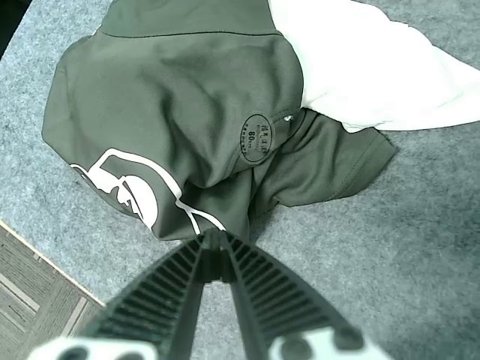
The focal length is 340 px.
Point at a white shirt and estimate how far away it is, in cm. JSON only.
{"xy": [375, 67], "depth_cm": 23.8}
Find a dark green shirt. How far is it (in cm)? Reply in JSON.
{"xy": [173, 112], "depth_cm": 22.1}
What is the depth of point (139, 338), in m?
0.078
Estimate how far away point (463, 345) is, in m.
0.233
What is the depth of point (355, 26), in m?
0.242
